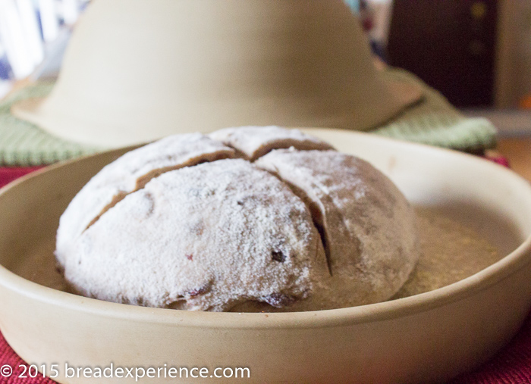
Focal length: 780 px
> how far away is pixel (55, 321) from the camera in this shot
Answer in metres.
0.374
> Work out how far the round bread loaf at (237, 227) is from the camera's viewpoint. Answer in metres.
0.413
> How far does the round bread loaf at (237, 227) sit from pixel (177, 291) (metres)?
0.046
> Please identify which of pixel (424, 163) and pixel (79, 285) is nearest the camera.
pixel (79, 285)
